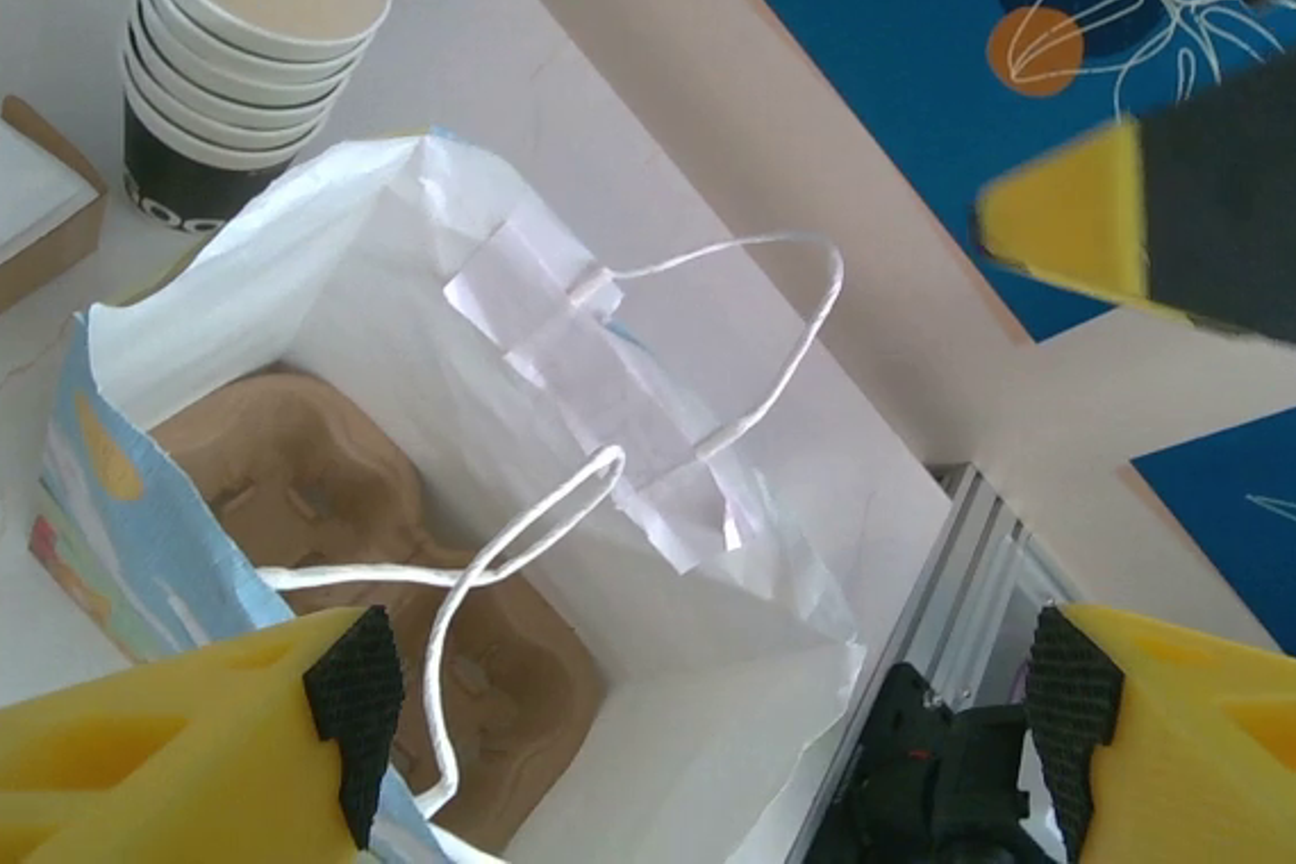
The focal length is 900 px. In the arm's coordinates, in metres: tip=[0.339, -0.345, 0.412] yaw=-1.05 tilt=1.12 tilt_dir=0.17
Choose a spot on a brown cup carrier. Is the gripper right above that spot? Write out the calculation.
Brown cup carrier: at (296, 471)
Where the gripper would land: (162, 816)
Gap right in the picture ≈ 0.011 m
Gap up in the picture ≈ 0.137 m
Picture right, in the arm's axes = (cos(yaw), sin(yaw)) = (cos(-1.05), sin(-1.05)) = (0.498, -0.867)
Picture up, in the arm's axes = (-sin(yaw), cos(yaw)) = (0.867, 0.498)
Move = gap right · picture right + gap up · picture up = 0.011 · (0.498, -0.867) + 0.137 · (0.867, 0.498) = (0.124, 0.059) m
New position = tip + move = (0.339, -0.345) + (0.124, 0.059) = (0.463, -0.286) m
Length of the move = √(0.124² + 0.059²) = 0.137 m
Lined up (within 0.02 m)? 0.137 ≥ 0.02, so no
